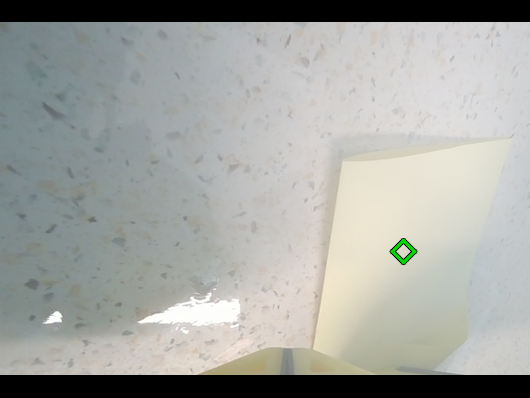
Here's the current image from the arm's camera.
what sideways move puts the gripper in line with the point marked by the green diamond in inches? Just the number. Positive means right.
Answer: 1.8
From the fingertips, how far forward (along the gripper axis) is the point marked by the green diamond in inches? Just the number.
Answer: 2.2
